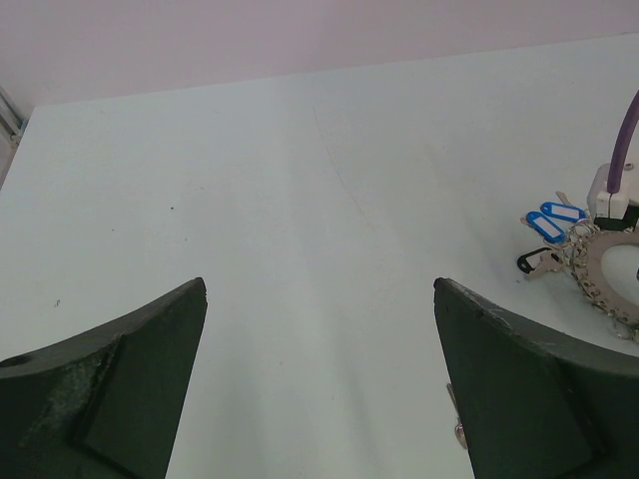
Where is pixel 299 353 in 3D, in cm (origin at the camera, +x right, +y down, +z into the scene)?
(-2.2, 10.3, 36.2)

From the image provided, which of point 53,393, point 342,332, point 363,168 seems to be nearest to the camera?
point 53,393

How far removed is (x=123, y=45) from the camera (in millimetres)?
548

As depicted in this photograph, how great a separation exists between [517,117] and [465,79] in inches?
4.47

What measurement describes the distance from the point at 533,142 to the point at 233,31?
17.99 inches

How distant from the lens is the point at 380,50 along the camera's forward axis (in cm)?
63.4

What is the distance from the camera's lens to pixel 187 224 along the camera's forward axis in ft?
1.492

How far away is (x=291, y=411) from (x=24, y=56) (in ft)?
1.941

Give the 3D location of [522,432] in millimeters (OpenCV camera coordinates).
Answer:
(44, 41, 84)

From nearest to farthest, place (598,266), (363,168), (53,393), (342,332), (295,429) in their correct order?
(53,393) < (295,429) < (342,332) < (598,266) < (363,168)

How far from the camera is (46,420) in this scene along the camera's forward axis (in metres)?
0.063

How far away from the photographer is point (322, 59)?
2.054 ft

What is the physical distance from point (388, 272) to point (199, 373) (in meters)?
0.211

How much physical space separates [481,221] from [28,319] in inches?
19.37

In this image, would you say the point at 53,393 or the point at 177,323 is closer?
the point at 53,393

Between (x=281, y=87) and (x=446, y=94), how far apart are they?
0.260m

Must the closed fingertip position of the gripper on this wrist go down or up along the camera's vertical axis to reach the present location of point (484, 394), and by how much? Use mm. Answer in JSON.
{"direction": "down", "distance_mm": 23}

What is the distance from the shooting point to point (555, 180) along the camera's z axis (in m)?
0.493

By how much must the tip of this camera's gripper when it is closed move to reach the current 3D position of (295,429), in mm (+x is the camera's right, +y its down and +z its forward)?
(-21, 138, 174)

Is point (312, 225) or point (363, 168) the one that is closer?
point (312, 225)

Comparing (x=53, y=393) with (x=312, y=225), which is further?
(x=312, y=225)

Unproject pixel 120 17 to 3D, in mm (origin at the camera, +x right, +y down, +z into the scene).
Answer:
(-273, -304, 520)

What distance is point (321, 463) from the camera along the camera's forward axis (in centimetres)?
30.7

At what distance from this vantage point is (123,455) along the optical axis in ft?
0.287

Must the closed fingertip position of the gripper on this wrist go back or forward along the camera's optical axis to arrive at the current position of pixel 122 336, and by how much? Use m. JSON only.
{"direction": "back", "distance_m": 0.060}

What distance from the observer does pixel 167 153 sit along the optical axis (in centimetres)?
52.8

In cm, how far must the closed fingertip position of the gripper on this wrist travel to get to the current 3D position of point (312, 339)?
23.3
